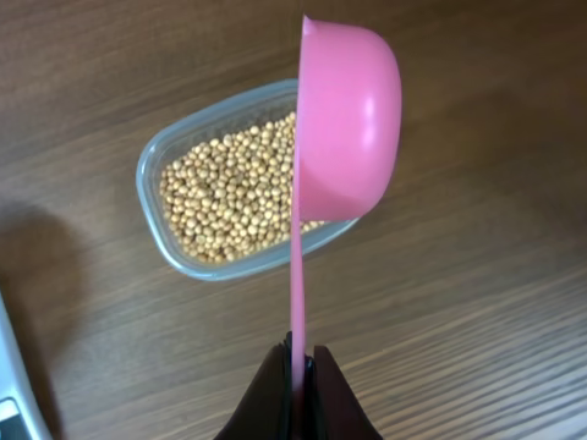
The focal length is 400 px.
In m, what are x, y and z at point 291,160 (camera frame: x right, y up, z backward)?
(-0.001, 0.046, -0.308)

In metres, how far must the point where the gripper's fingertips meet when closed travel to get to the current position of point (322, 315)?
0.247

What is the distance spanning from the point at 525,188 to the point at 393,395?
211 millimetres

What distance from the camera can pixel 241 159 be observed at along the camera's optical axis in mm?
301

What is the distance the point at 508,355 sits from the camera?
1.071 ft

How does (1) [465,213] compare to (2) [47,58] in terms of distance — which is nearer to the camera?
(1) [465,213]

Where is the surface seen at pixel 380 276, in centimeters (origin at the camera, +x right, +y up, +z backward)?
(7.5, -4.9, -33.7)

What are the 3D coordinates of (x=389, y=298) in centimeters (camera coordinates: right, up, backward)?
(8.2, -6.7, -33.5)

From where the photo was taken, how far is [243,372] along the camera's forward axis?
33.4 cm

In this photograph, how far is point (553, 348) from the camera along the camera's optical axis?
0.326m

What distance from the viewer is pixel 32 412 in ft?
1.053

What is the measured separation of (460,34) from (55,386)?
47.3cm

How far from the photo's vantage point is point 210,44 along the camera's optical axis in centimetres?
36.6

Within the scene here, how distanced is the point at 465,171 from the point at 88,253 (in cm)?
33.8

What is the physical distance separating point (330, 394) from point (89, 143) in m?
0.363

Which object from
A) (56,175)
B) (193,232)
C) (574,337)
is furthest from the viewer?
(56,175)

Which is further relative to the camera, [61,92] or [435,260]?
[61,92]

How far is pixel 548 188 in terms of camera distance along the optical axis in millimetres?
339

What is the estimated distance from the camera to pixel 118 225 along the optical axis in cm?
35.1

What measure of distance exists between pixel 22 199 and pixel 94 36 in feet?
0.542

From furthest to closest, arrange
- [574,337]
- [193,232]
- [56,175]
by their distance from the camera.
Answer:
[56,175]
[574,337]
[193,232]

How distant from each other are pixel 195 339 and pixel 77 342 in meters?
0.102

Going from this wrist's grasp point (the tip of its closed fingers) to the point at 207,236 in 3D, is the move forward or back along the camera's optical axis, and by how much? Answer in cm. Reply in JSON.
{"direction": "forward", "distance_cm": 19.0}

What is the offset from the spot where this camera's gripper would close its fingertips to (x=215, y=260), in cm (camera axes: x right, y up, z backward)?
(-5.7, 0.5, -19.3)

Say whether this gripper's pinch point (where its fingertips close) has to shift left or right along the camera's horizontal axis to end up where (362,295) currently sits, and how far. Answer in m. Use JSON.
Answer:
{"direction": "right", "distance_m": 0.057}

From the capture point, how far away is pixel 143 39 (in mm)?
369

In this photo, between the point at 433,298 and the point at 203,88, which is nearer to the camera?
the point at 433,298
